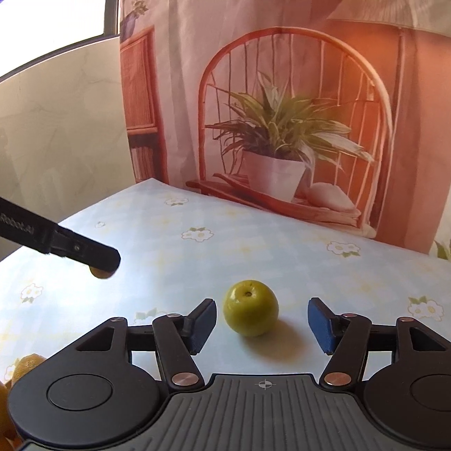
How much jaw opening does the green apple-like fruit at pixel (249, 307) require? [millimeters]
46mm
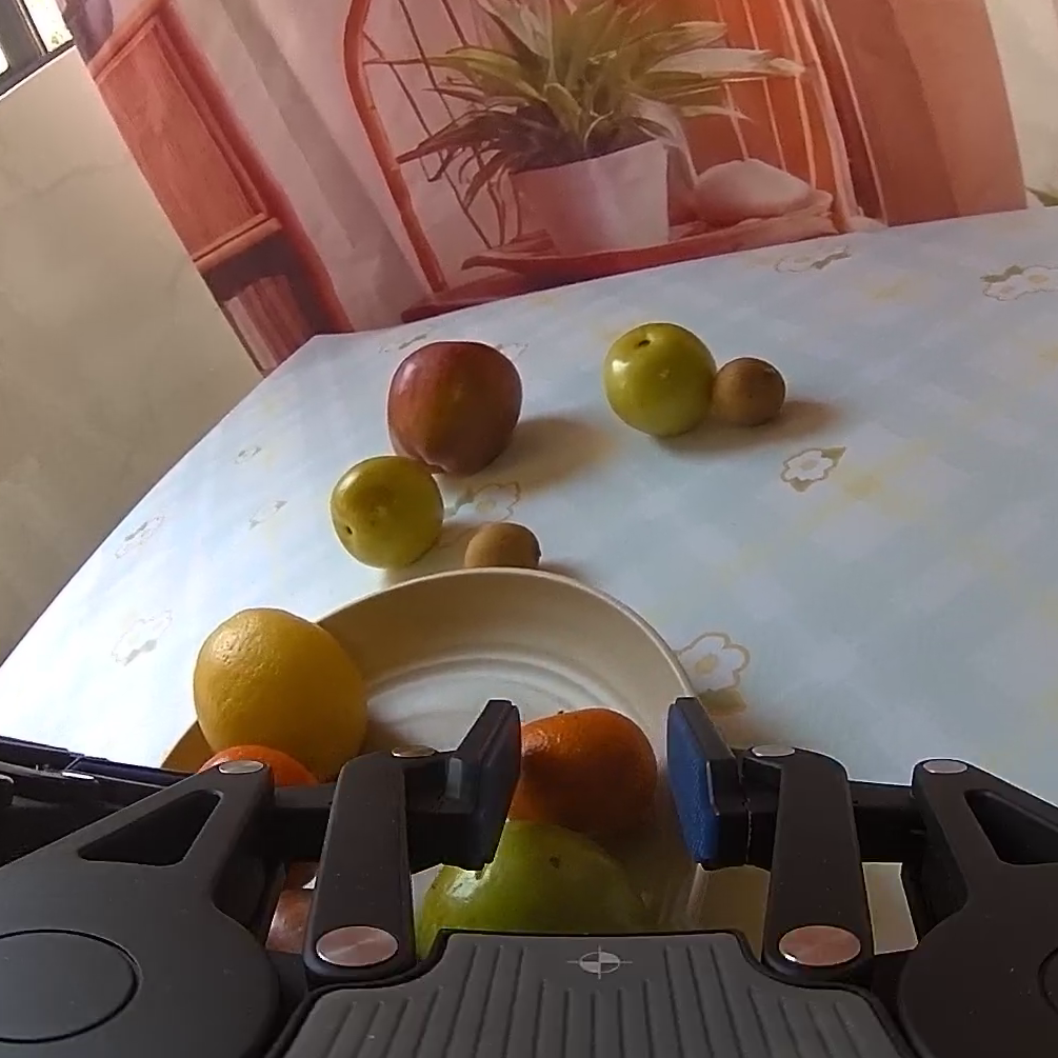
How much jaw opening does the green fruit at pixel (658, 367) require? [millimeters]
45mm
